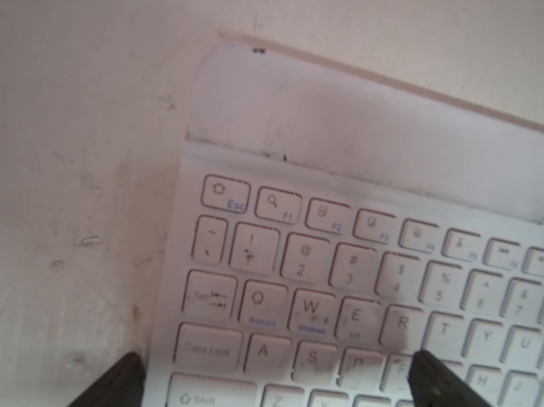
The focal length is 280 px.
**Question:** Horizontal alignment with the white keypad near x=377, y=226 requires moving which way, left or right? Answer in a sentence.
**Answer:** Relative to my fingers, the white keypad near x=377, y=226 is on my right.

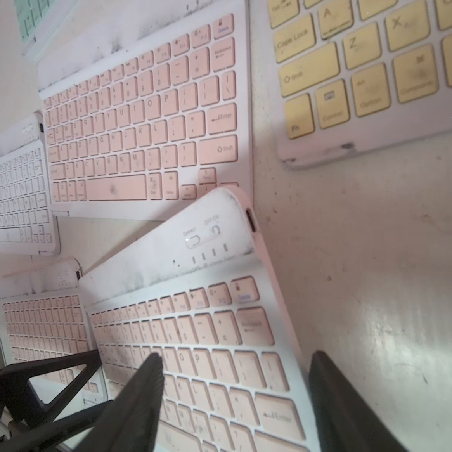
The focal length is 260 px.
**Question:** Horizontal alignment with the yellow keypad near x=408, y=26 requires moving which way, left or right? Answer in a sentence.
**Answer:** Relative to my fingers, the yellow keypad near x=408, y=26 is on my right.

